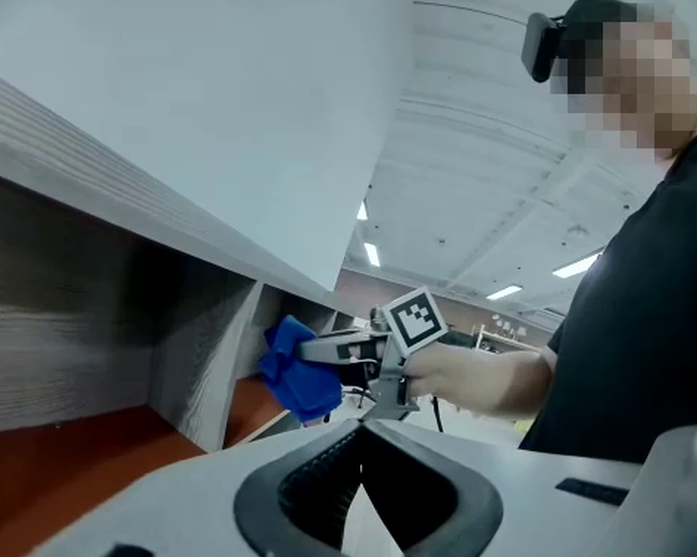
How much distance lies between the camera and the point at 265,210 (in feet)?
1.319

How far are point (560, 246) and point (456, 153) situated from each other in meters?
1.888

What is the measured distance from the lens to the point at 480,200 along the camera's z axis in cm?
229.1

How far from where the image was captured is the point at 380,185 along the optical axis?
8.991ft

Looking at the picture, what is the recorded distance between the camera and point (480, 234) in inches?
113.84

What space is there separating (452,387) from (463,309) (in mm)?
5266

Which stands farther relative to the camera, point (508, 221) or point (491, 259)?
point (491, 259)

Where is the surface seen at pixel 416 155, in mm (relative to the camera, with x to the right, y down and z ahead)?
(664, -1252, 2068)

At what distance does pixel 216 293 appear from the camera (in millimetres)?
217

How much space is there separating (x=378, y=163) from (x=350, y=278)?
328.7cm

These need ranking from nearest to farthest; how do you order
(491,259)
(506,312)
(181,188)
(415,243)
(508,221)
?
(181,188) < (508,221) < (491,259) < (415,243) < (506,312)

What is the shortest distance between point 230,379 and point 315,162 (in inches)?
19.84

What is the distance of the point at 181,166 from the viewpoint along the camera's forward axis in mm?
224

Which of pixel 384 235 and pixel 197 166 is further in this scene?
pixel 384 235

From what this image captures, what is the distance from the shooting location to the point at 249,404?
1.062 feet

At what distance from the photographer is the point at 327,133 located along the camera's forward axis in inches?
20.70

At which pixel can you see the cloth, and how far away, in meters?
(299, 368), 0.281 meters

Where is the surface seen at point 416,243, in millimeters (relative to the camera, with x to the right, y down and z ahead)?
(1207, -646, 3864)
